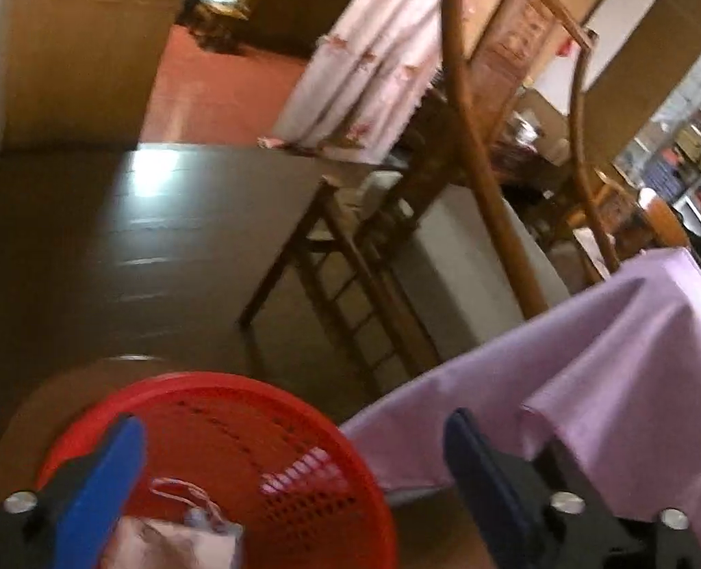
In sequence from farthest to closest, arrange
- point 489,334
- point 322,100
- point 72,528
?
point 322,100 > point 489,334 > point 72,528

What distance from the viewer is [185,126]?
1662 mm

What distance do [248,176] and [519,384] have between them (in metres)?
1.39

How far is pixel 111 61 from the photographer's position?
104.7 centimetres

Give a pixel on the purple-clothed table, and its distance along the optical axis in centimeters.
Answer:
(636, 412), 18.3 centimeters

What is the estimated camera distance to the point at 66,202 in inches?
37.29

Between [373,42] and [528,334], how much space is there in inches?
67.33

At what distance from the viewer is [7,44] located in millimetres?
757

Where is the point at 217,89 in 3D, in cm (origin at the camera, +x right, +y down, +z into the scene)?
(-68.9, -107.1, 202.6)

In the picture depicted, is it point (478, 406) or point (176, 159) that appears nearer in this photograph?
point (478, 406)

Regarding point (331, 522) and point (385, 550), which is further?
point (331, 522)

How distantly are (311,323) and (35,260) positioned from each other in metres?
0.73

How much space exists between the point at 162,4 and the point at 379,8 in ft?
2.83

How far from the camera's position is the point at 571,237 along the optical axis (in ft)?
5.01

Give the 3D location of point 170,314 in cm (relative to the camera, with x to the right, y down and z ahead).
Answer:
(-42.1, 7.0, 92.1)

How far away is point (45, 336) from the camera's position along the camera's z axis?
70.7 cm

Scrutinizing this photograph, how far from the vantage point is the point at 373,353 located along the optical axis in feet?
2.29

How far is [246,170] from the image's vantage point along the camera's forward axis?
1.46 metres

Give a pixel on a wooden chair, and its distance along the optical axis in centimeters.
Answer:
(363, 234), 66.7 centimeters
